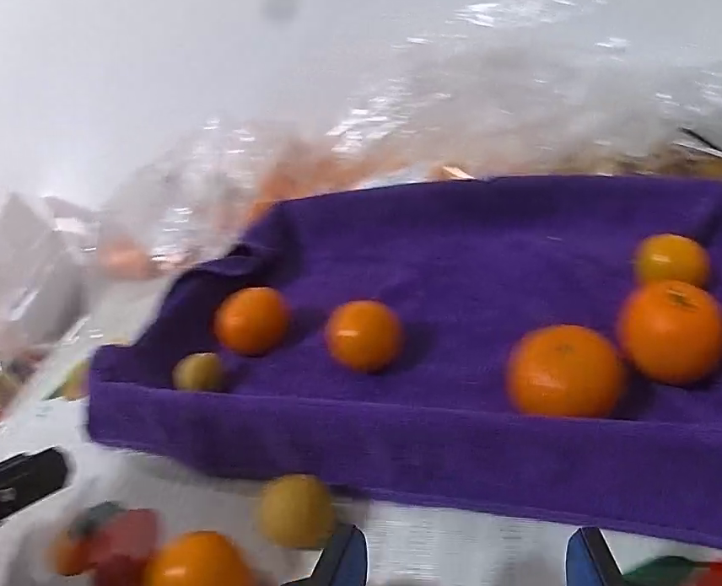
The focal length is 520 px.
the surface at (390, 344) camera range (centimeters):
23.1
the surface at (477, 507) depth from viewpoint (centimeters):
16.0
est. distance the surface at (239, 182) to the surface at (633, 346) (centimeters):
33.1
